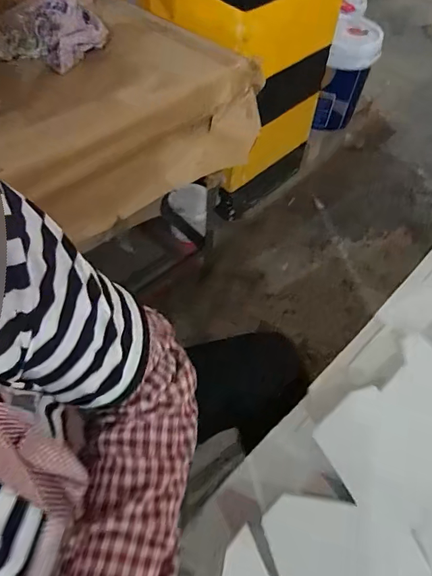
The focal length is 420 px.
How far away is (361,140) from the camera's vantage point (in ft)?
6.533

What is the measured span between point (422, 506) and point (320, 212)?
1.374 m

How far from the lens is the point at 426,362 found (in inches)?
23.53

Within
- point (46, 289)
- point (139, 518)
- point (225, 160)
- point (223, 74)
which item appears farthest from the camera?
point (225, 160)

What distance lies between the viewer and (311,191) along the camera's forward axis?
73.01 inches

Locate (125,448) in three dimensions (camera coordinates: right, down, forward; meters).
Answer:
(-0.064, 0.111, 0.334)

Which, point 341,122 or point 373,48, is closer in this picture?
point 373,48

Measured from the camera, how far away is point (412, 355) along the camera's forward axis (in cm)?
60.4

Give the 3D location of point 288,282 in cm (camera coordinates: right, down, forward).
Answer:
(26.0, -3.0, 151.5)

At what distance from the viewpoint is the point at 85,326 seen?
0.940ft

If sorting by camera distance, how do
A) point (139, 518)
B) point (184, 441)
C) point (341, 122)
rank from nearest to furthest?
point (139, 518) < point (184, 441) < point (341, 122)

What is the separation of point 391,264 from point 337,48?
872 mm

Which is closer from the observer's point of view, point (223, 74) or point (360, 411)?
point (360, 411)

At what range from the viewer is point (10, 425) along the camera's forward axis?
9.86 inches

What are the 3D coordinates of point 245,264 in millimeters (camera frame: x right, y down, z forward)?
(108, -94, 1540)

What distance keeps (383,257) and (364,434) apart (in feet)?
3.999

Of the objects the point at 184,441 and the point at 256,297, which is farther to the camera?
the point at 256,297

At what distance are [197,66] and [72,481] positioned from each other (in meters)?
0.781

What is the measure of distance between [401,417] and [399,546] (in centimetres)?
12.9

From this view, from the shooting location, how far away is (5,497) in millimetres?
256

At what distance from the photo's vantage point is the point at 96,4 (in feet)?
3.280

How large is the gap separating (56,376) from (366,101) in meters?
2.227

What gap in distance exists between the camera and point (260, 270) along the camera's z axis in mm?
1539
